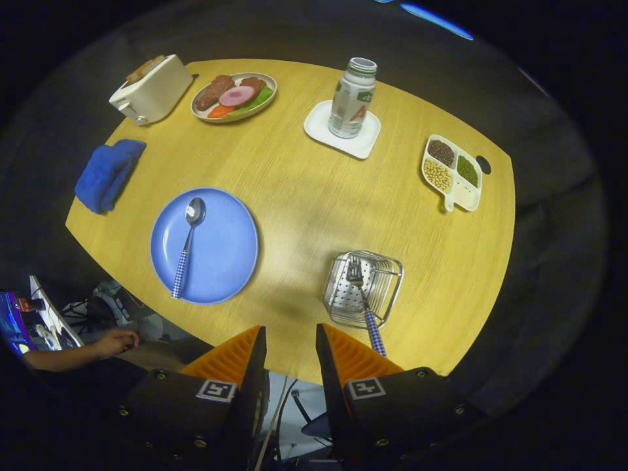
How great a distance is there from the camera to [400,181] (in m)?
0.37

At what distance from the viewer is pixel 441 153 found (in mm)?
372

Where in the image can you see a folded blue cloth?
[108, 173]

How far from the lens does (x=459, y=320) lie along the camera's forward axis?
323mm

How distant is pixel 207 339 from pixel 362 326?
0.891 ft

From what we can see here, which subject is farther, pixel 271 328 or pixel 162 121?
pixel 162 121

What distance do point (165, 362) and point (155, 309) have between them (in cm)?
12.3

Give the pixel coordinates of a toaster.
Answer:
(152, 91)

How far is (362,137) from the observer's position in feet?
1.24

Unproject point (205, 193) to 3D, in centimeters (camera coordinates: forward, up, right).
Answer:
(32.8, 8.4, -18.5)

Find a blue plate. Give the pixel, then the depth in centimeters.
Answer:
(218, 252), 32.5 centimeters

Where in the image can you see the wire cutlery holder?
(369, 288)

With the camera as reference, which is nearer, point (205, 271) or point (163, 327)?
point (205, 271)

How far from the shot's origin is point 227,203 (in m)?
0.33

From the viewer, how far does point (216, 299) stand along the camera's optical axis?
0.987 feet

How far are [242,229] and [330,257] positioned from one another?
0.490ft

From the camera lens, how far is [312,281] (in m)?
0.33

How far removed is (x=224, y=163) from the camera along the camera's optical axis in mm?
360

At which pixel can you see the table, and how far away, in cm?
[314,195], 35.6 cm

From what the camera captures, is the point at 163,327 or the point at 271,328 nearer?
the point at 271,328

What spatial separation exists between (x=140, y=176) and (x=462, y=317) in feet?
2.54

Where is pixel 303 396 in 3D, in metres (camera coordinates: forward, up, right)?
(0.925, -1.088, -0.027)

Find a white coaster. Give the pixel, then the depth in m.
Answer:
(361, 144), 0.373 m
